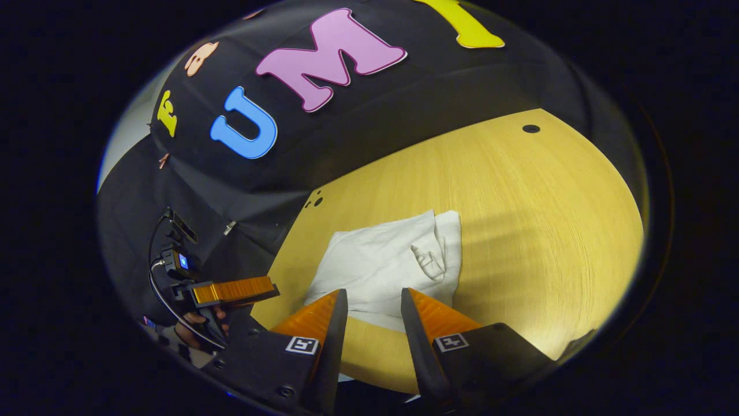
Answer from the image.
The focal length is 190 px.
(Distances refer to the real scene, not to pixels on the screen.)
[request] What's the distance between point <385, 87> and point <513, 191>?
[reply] Straight-line distance, point <385, 87> to point <513, 191>: 19.4 in.
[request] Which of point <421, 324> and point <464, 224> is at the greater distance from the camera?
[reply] In terms of distance to the camera, between point <421, 324> and point <464, 224> the larger belongs to point <464, 224>.
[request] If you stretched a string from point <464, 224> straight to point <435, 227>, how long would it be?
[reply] The distance separating point <464, 224> and point <435, 227> is roughly 2.4 in.
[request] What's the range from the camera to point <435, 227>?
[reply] Along the camera's viewing axis, point <435, 227> is 12.6 in out.
